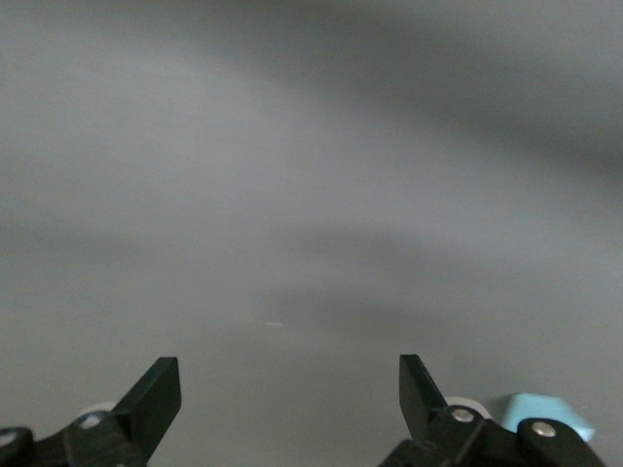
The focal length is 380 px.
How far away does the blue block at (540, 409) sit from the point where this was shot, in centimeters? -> 49.0 centimeters
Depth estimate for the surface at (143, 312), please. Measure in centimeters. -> 45.1 centimeters
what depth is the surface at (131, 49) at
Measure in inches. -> 15.2 inches
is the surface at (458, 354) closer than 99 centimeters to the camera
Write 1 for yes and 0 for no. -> 1
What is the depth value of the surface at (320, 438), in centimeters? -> 50.0 centimeters
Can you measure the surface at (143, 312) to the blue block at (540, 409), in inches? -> 20.5 inches
